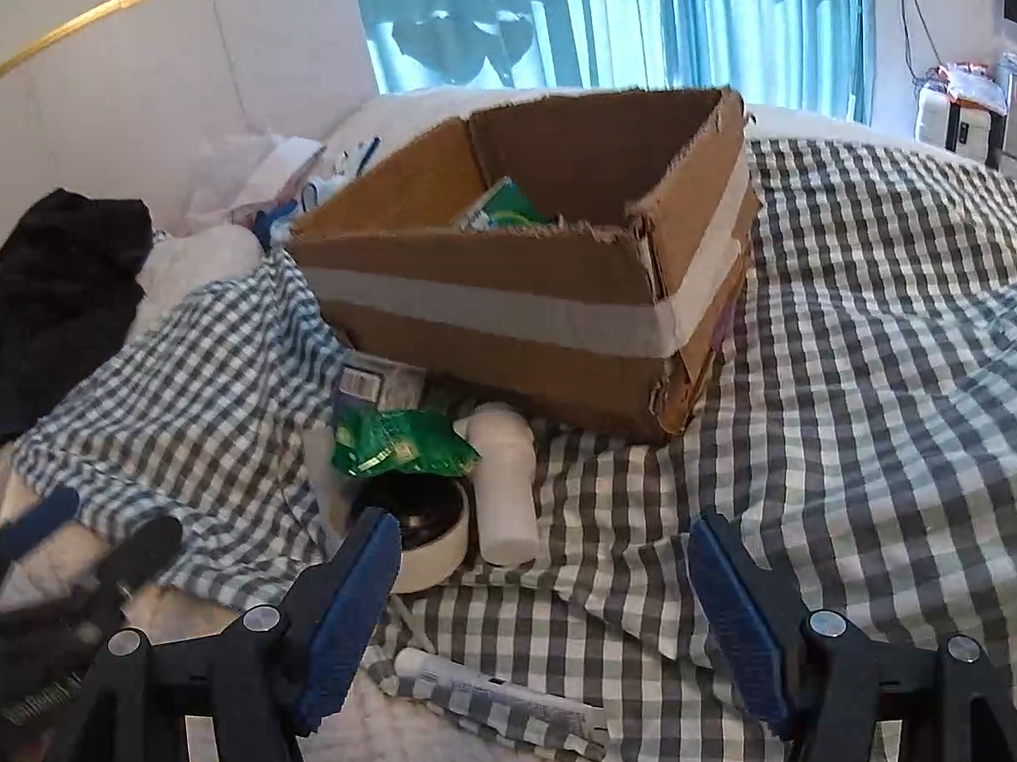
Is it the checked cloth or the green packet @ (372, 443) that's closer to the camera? checked cloth
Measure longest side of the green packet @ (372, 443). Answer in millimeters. 80
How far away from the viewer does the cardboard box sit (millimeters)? 238
